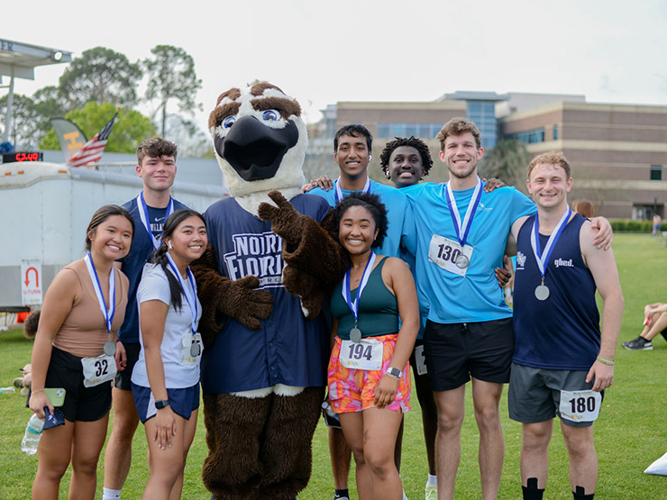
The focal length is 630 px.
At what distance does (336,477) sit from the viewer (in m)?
3.97

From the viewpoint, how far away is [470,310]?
3620 mm

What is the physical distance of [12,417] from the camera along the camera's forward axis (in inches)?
238

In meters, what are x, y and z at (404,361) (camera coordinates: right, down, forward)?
(0.36, 0.57, 3.21)

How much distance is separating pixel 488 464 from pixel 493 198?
1545 millimetres

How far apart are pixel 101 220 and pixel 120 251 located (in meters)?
0.19

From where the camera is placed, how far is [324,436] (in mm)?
5630

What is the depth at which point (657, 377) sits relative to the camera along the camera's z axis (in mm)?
7274

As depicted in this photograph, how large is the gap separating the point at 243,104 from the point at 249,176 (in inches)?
16.3

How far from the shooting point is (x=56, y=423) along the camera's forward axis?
9.92 feet

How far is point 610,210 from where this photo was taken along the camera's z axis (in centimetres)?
5694

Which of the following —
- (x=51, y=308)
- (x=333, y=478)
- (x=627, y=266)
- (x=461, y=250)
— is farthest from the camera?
(x=627, y=266)

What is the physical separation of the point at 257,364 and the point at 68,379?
3.00 feet

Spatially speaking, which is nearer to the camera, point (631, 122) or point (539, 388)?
point (539, 388)

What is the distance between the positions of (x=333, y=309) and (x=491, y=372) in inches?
40.3

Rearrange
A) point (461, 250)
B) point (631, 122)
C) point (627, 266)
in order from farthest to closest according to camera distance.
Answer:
point (631, 122) > point (627, 266) > point (461, 250)

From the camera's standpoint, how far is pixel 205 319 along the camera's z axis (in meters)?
3.28

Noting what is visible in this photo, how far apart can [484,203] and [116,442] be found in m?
2.59

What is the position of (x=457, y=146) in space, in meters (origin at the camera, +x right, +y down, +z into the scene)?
(0.74, -0.62, 3.76)

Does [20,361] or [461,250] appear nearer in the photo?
[461,250]

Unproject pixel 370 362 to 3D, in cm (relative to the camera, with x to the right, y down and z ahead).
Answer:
(19, 57, 319)

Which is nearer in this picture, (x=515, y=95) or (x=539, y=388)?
(x=539, y=388)

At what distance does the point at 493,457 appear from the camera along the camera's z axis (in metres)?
3.62
